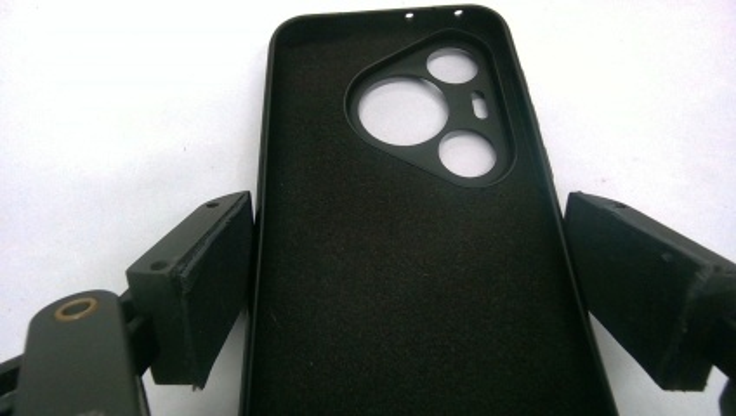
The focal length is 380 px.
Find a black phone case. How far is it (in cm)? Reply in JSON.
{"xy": [420, 318], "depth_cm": 8.0}
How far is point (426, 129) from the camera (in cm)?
10.6
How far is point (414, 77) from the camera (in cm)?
11.6
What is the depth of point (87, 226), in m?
0.110
